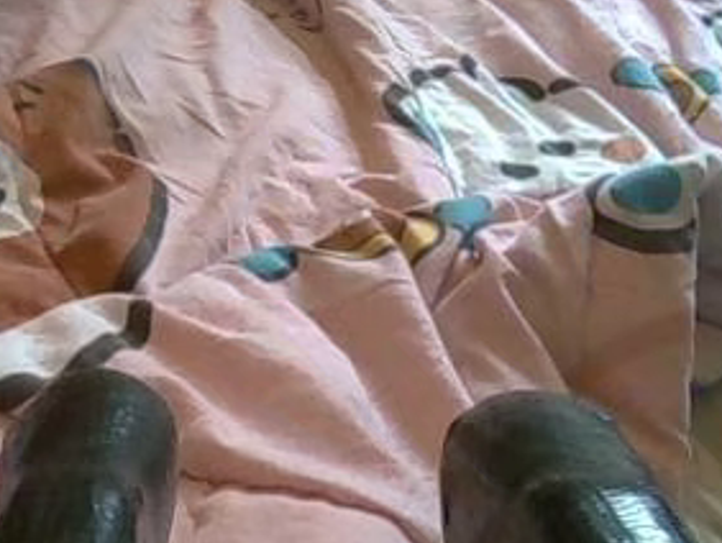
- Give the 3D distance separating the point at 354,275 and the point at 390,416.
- 71 mm.
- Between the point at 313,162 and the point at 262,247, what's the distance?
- 83 mm.
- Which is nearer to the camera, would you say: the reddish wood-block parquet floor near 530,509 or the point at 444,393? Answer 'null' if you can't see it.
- null
